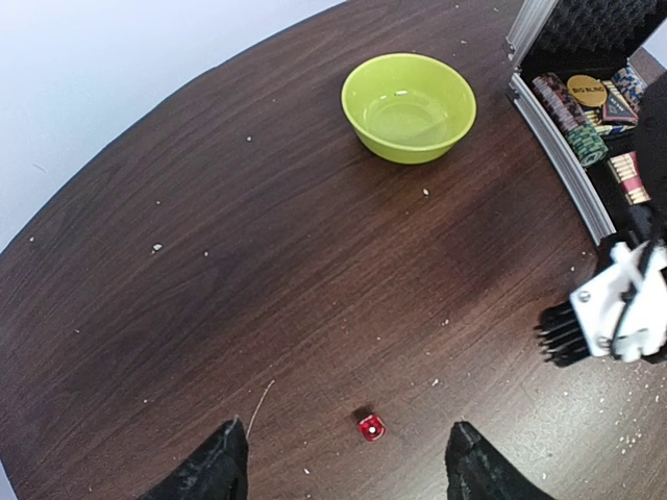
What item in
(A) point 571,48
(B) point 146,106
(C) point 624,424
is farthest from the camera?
(B) point 146,106

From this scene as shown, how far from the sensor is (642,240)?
0.503ft

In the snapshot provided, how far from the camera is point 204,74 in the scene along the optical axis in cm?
36.4

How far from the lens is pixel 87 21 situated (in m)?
0.22

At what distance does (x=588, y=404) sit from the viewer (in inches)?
9.15

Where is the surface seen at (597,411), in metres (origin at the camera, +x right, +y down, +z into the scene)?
(0.222, 0.131, 0.229)

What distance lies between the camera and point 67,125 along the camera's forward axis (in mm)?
295

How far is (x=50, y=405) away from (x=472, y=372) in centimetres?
41.7

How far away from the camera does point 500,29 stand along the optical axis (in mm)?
361

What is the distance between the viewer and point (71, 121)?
11.65 inches

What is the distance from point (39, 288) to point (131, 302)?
0.506ft

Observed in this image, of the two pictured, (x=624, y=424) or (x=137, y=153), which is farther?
(x=137, y=153)

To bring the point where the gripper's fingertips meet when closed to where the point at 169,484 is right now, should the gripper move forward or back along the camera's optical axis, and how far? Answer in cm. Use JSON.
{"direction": "back", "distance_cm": 3.5}

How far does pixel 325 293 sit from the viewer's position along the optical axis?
27.8 centimetres

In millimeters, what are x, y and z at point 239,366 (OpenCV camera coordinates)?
(-83, 85, 265)

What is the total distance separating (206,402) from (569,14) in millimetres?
486

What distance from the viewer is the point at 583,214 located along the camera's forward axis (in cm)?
27.6

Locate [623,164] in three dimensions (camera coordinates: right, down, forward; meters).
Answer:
(0.284, -0.097, 0.266)

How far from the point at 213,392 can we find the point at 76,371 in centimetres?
16.1

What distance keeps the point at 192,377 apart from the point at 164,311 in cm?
6.4

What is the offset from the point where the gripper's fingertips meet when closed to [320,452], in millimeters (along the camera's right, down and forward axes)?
(-18, 95, 149)

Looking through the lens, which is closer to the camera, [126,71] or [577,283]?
[577,283]

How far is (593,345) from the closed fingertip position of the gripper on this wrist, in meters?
0.13

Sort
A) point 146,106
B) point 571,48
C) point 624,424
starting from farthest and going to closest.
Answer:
point 146,106
point 571,48
point 624,424

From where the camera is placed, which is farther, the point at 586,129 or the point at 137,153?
the point at 137,153

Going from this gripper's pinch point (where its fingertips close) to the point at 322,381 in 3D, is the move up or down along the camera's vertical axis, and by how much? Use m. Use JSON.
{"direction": "down", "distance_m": 0.040}

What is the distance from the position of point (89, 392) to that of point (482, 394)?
35.7cm
